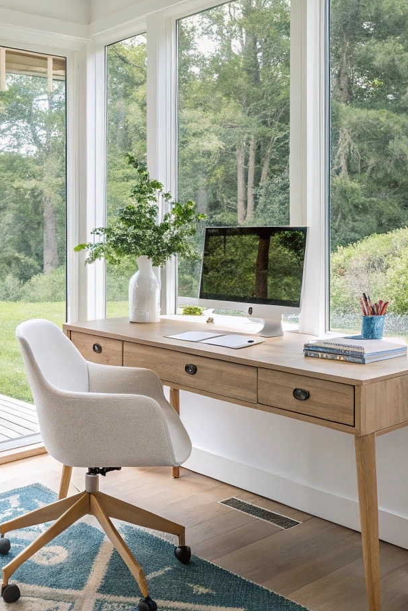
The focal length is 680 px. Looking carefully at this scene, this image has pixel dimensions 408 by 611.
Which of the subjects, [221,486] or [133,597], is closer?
[133,597]

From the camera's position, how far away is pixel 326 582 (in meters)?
2.38

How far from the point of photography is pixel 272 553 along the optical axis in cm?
258

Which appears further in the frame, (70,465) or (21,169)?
(21,169)

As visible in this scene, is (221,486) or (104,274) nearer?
(221,486)

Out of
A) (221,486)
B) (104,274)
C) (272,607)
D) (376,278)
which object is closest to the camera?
(272,607)

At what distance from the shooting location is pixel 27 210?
143 inches

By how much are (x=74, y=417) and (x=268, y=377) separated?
2.07 ft

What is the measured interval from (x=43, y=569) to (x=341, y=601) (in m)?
0.98

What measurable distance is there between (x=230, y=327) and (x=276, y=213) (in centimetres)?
54

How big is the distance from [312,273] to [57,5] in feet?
6.91

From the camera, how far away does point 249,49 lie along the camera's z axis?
121 inches

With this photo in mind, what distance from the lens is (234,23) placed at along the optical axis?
10.2 ft

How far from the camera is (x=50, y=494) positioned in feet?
9.90

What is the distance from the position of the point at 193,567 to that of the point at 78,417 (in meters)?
0.70

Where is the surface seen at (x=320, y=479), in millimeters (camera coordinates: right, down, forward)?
(466, 694, 2877)

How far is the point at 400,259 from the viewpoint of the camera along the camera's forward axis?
262 centimetres

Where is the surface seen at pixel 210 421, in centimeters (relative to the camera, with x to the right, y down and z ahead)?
(3, 54, 331)

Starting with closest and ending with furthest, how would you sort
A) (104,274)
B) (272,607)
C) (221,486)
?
1. (272,607)
2. (221,486)
3. (104,274)

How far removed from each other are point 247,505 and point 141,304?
0.97 metres

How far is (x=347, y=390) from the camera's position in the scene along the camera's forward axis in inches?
79.4

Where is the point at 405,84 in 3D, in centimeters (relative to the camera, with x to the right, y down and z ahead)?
(75, -82, 252)

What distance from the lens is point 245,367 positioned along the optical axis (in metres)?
2.33
